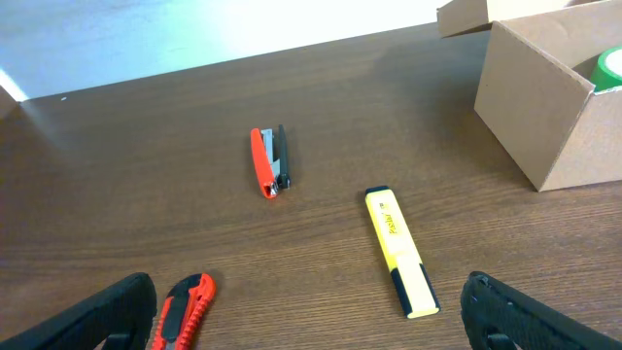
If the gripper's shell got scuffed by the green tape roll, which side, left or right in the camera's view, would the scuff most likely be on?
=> Right.
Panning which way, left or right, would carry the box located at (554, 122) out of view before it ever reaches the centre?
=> Left.
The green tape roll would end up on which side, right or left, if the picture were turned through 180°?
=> Left.
